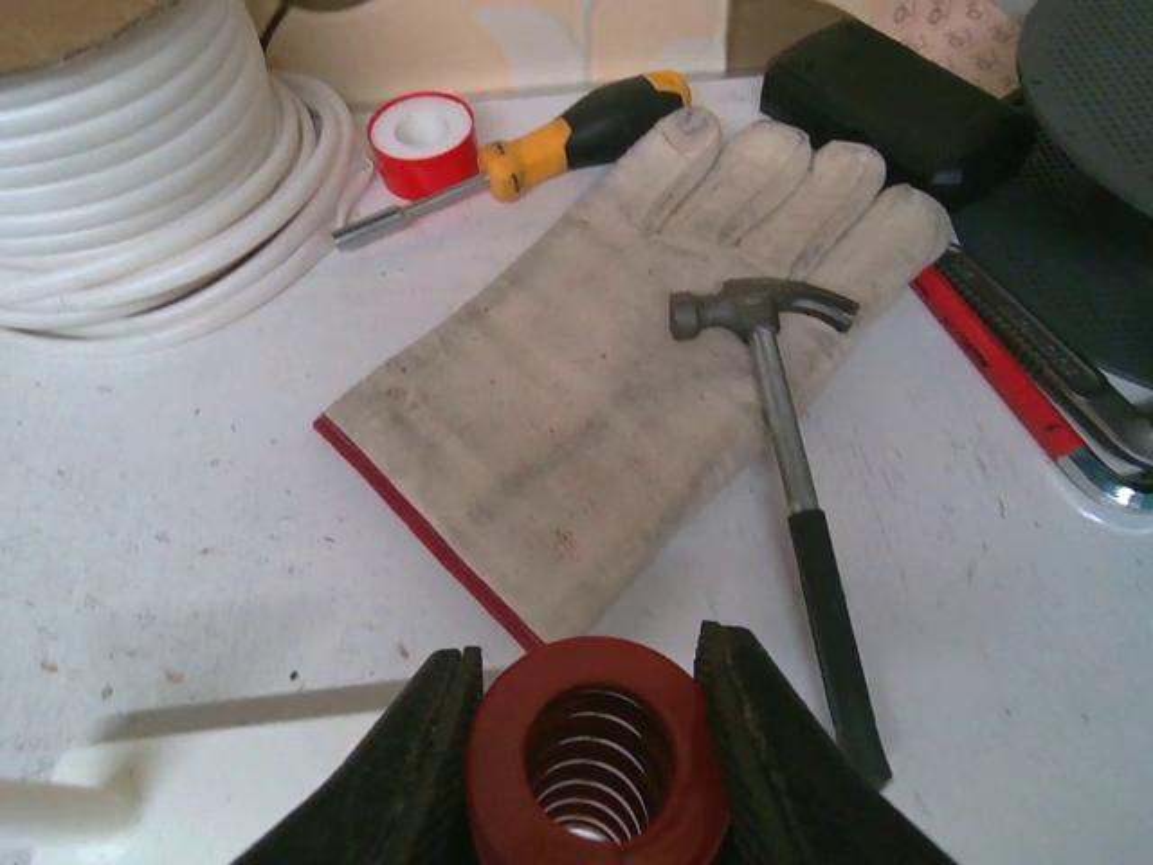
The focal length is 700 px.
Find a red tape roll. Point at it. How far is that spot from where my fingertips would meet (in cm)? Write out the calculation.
Where the fingertips would meet: at (578, 671), depth ≈ 9.6 cm
Red tape roll: at (422, 134), depth ≈ 32.5 cm
Forward = object depth - fingertip depth = 32.5 - 9.6 = 22.9 cm
Right of the fingertips ≈ -7.0 cm
Down from the fingertips ≈ -17.1 cm
Distance = √(forward² + right² + down²) = √(22.9² + (-7.0)² + (-17.1)²) = 29.4 cm
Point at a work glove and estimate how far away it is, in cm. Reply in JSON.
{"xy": [543, 437], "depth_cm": 24.7}
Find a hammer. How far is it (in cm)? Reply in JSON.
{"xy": [746, 307], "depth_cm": 24.7}
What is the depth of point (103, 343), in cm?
28.6
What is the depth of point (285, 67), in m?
0.374
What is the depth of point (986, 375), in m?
0.269
